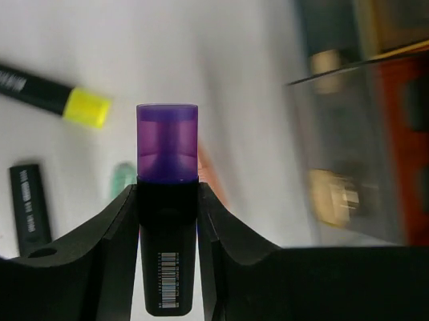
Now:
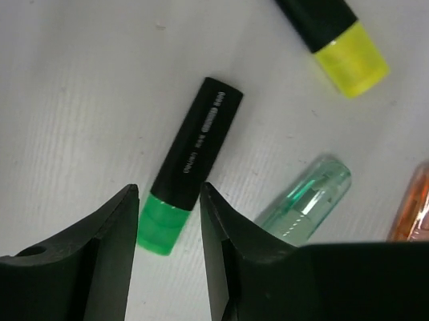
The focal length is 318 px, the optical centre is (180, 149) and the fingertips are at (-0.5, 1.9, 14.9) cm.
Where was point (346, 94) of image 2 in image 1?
[96, 126]
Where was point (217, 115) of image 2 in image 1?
[30, 185]
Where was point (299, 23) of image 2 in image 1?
[41, 107]
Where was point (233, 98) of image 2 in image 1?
[32, 170]
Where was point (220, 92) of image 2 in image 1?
[21, 172]
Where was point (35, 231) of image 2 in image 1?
out of view
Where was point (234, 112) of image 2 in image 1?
[39, 177]
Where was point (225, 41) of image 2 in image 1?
[7, 141]
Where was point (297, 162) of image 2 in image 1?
[103, 180]
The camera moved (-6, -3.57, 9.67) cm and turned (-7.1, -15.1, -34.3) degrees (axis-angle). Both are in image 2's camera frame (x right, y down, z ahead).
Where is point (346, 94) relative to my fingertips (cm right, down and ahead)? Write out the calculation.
In image 1: (96, 126)
Lens distortion: small
Corrected for the turn = (96, 126) rotated by (7.1, 15.1, 34.3) degrees = (215, 70)
Parallax in x = 215 - 346 = -131 px
Pixels from centre = 215 - 180 = 35 px
Depth = (focal length × move right - pixels from centre × move ahead) / parallax = (318 × (-6) - 35 × 9.67) / (-131) = (-1908 - 338.45) / (-131) = -2246.45 / (-131) = 17.1 cm
Right of the camera = (x - centre x) × depth / focal length = (346 - 180) × 17.1 / 318 = 8.9 cm
Down from the camera = (y - centre y) × depth / focal length = (94 - 149) × 17.1 / 318 = -3.0 cm
From the fingertips = (right, down, depth) - fingertips = (8.9, -3.0, 17.1) - (-0.5, 1.9, 14.9) = (9.4, -4.9, 2.2) cm
Would the fingertips close on that exact spot? no
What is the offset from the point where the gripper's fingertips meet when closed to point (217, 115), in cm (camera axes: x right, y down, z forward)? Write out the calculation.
In image 1: (30, 185)
Lens distortion: small
Corrected for the turn = (30, 185) rotated by (7.1, 15.1, 34.3) degrees = (134, 85)
Parallax in x = 134 - 217 = -83 px
Pixels from centre = 134 - 180 = -46 px
Depth = (focal length × move right - pixels from centre × move ahead) / parallax = (318 × (-6) - (-46) × 9.67) / (-83) = (-1908 - (-444.82)) / (-83) = -1463.18 / (-83) = 17.6 cm
Right of the camera = (x - centre x) × depth / focal length = (217 - 180) × 17.6 / 318 = 2.0 cm
Down from the camera = (y - centre y) × depth / focal length = (115 - 149) × 17.6 / 318 = -1.9 cm
From the fingertips = (right, down, depth) - fingertips = (2.0, -1.9, 17.6) - (-0.5, 1.9, 14.9) = (2.5, -3.8, 2.7) cm
Would the fingertips close on that exact spot? no
